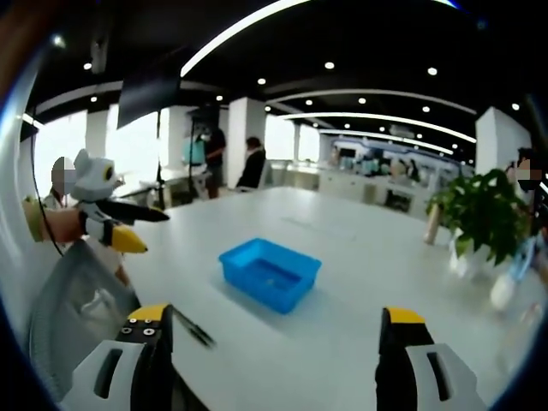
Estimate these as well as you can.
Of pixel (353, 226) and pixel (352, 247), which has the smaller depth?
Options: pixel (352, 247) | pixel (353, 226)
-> pixel (352, 247)
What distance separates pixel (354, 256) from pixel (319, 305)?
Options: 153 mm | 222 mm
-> 222 mm
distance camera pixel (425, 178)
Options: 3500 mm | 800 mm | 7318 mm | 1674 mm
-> 3500 mm
